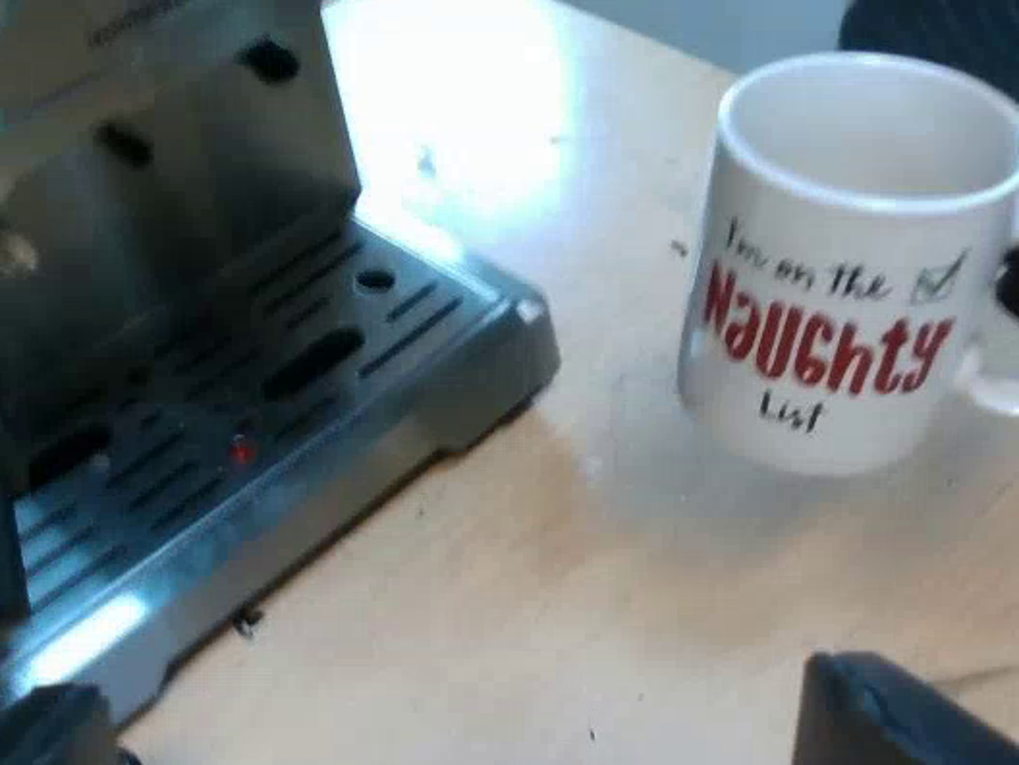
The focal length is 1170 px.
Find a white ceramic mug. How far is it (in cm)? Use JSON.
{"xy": [836, 271], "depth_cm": 30.3}
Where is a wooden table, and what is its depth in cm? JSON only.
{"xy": [556, 638], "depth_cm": 47.5}
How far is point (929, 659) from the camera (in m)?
0.462
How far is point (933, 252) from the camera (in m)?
0.294
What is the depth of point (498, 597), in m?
0.489
